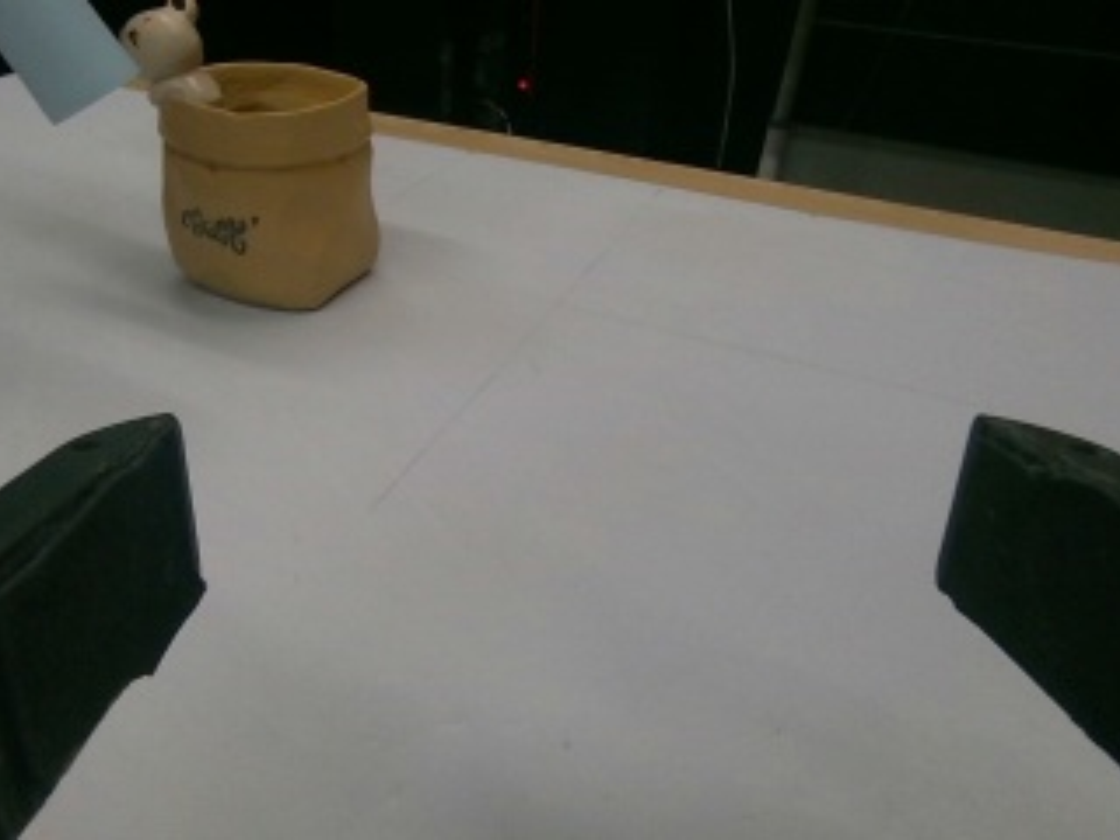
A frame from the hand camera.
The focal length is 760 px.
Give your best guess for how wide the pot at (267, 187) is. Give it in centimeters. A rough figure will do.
Something like 8 centimeters.

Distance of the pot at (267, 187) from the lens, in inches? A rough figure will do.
Somewhere near 11 inches.

